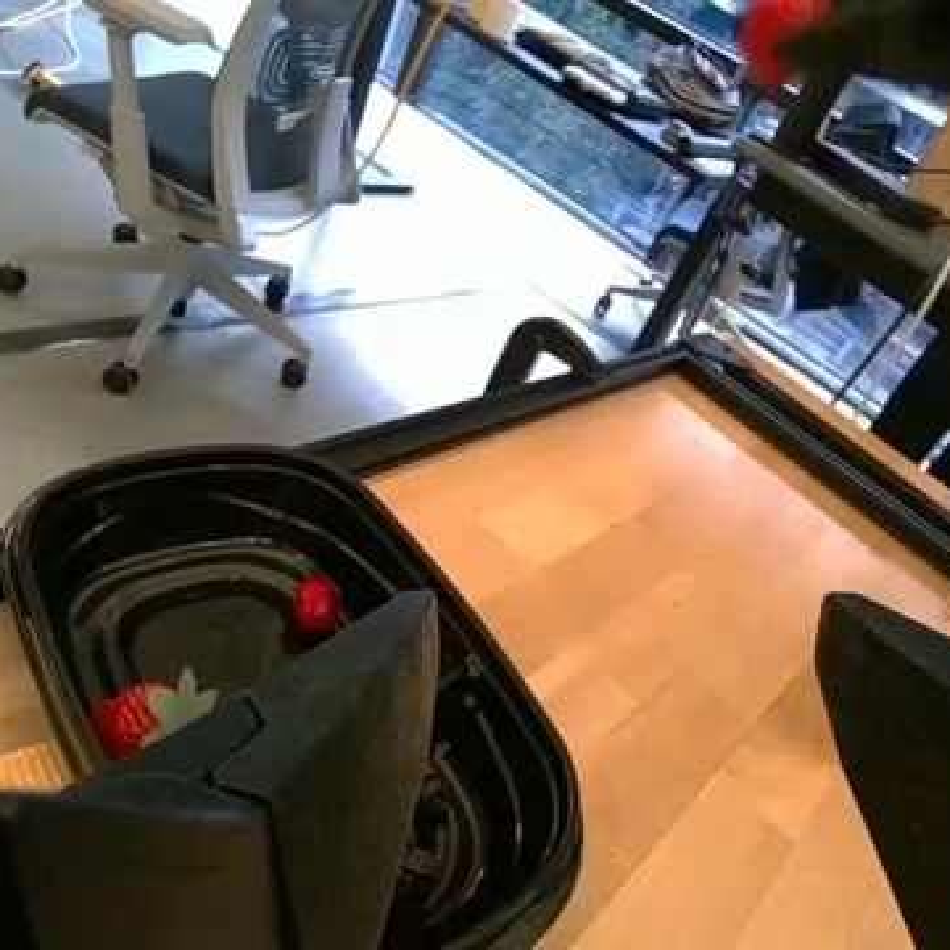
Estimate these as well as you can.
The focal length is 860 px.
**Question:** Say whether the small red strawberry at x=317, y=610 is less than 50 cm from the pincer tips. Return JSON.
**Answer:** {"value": true}

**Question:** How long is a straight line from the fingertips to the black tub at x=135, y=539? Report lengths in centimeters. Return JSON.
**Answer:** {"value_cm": 29.5}

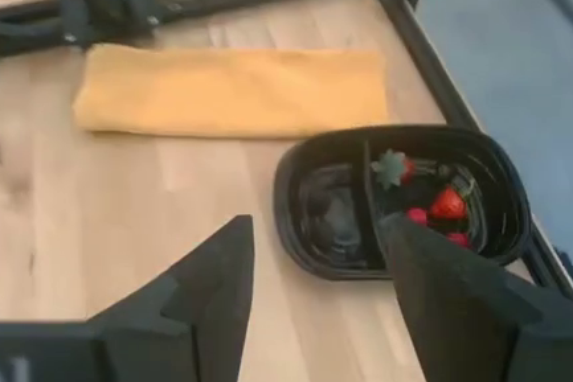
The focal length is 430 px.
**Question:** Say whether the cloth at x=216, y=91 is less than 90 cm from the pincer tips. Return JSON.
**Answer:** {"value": true}

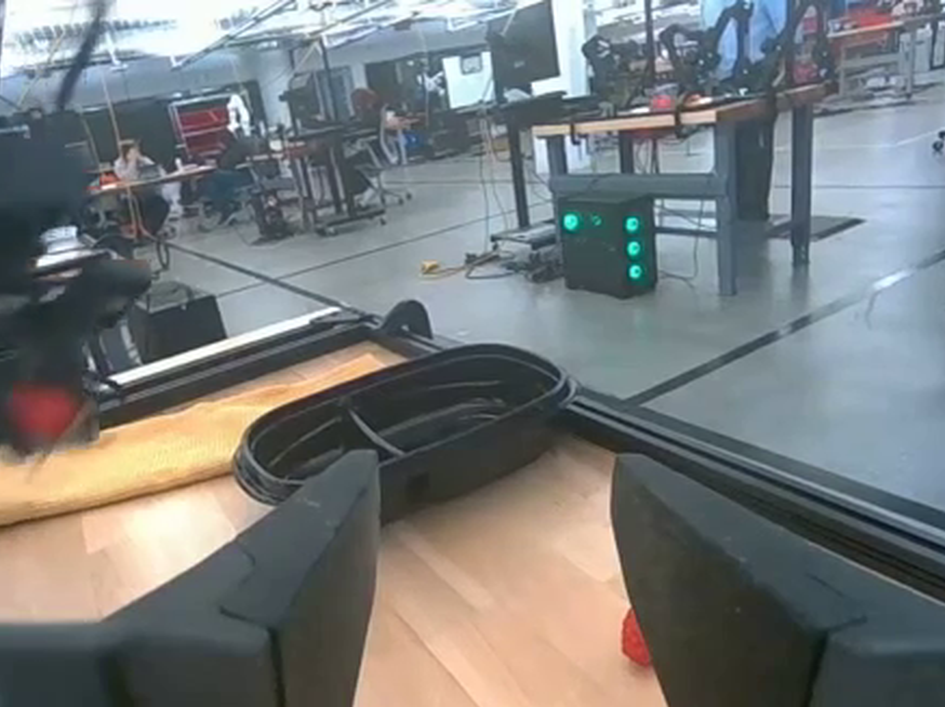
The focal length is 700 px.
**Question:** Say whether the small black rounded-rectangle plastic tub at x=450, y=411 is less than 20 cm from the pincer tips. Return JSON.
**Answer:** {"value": false}

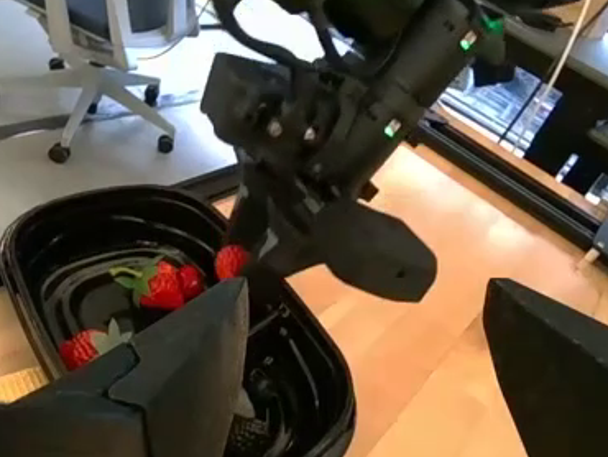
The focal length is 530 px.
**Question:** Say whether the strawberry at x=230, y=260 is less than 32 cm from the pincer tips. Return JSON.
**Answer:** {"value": true}

